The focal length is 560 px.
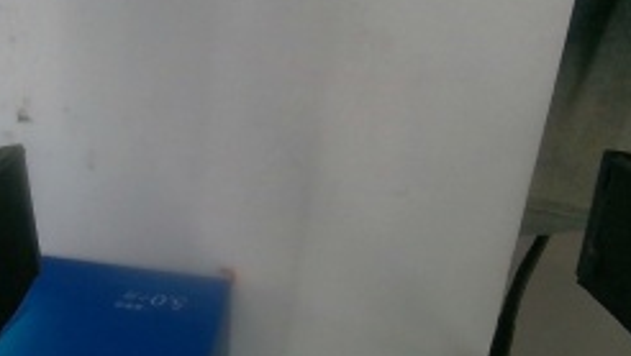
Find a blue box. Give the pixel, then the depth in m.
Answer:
[103,349], 0.238 m

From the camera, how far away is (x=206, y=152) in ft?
0.912

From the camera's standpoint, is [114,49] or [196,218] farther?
[196,218]

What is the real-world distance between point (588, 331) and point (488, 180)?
0.946 metres

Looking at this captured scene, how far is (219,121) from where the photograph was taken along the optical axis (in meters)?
0.272

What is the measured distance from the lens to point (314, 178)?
0.928ft

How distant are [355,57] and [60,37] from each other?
0.469ft

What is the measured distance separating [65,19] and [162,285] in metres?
0.143

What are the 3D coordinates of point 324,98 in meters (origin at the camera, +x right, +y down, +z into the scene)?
(0.004, -0.038, 0.268)

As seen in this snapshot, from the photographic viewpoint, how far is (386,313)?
311mm

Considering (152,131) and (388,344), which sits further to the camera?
(388,344)

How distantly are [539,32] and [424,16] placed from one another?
5.1 cm

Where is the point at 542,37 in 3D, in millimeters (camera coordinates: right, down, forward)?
(100, -64, 258)

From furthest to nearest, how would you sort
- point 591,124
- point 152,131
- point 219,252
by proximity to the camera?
point 591,124 > point 219,252 > point 152,131

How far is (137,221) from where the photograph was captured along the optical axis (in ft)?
0.957

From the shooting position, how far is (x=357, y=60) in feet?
0.857

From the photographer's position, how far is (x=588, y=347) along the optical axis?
110.2 cm

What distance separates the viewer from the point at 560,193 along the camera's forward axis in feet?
1.350
